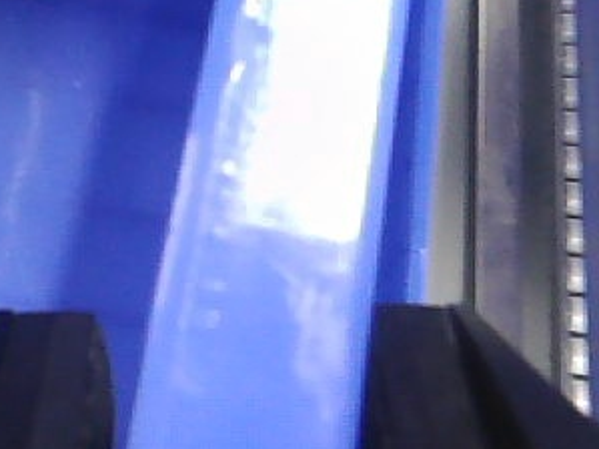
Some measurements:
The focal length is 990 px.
Q1. Is point 287,111 further away from the camera than point 83,99?
A1. No.

Q2. Pick the nearer of point 199,335 and point 589,109.
A2. Point 199,335.

Q3. How far apart are point 589,109 and point 311,187 in real space, point to point? Roughly is fine. Don't use digits.
A3. Two hundred seventy-one millimetres.

